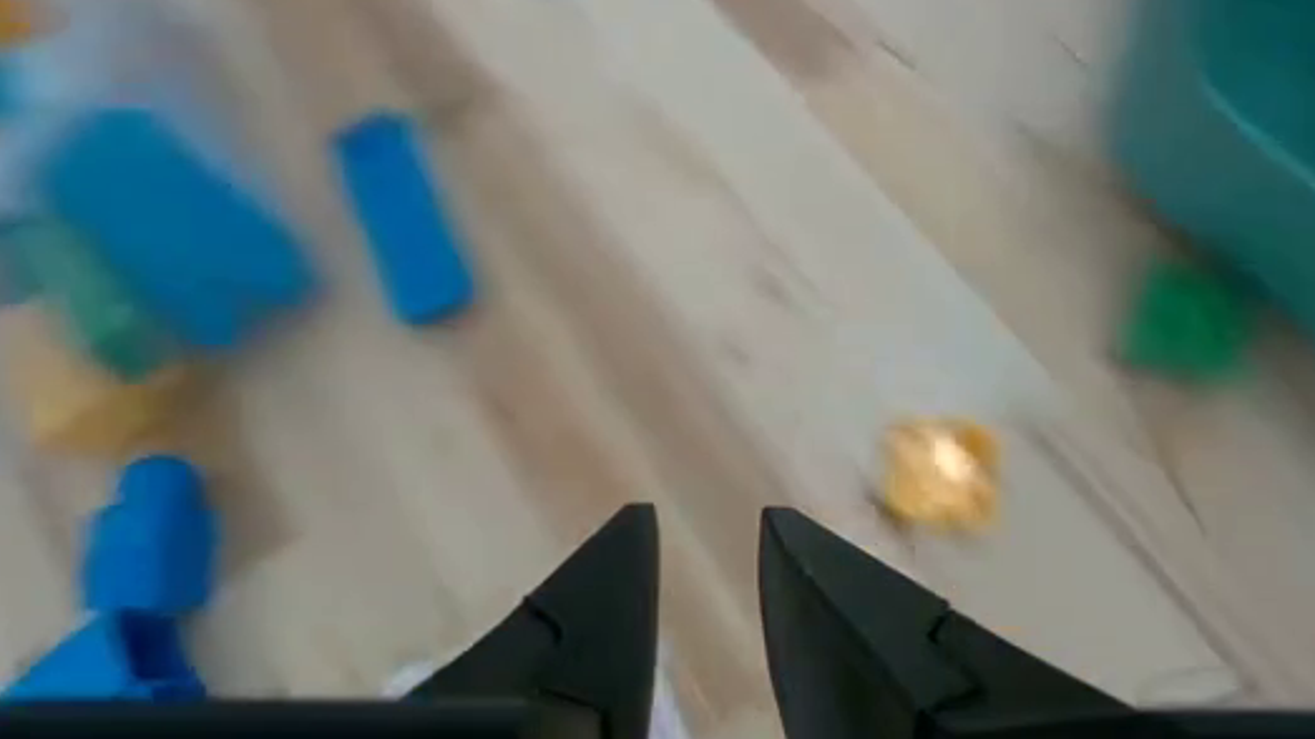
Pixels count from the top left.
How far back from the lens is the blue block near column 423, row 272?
About 33.0cm.
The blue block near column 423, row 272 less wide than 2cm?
No.
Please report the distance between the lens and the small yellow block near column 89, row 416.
About 32.2cm.
